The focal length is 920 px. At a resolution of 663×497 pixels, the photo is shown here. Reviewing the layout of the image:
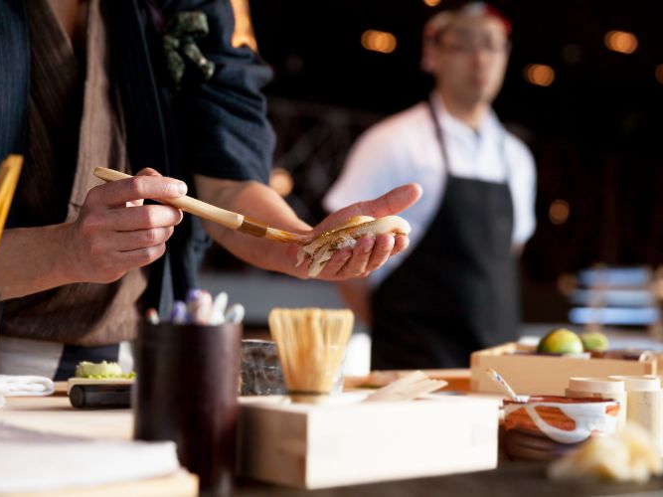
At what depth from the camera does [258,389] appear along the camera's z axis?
112 centimetres

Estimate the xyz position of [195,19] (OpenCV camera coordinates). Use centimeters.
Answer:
(-25, -42, 168)

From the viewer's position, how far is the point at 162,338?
760mm

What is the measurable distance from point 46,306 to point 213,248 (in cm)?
607

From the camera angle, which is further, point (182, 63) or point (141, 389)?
point (182, 63)

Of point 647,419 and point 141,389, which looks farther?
point 647,419

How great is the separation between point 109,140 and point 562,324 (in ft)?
21.6

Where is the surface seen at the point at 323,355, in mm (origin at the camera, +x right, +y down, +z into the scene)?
(-7, 98, 849)

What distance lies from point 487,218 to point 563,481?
2.37 m

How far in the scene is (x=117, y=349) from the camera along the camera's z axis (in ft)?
5.26

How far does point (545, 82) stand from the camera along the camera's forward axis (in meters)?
8.08

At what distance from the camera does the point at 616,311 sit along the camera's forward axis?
711 cm

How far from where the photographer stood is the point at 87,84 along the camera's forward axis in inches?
61.4

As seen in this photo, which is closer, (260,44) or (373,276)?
(373,276)

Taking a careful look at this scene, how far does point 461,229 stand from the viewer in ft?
9.98

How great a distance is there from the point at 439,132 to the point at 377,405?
7.81 ft

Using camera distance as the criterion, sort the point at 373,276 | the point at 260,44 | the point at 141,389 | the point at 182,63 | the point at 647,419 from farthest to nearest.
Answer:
the point at 260,44 > the point at 373,276 > the point at 182,63 > the point at 647,419 > the point at 141,389

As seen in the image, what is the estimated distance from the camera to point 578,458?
0.79m

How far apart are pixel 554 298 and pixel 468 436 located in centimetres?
729

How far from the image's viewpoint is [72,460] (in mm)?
660

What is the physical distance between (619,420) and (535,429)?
0.12 m

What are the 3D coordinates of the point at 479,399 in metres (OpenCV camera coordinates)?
(0.15, 0.15, 0.92)

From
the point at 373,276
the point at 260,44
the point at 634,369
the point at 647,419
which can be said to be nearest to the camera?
the point at 647,419
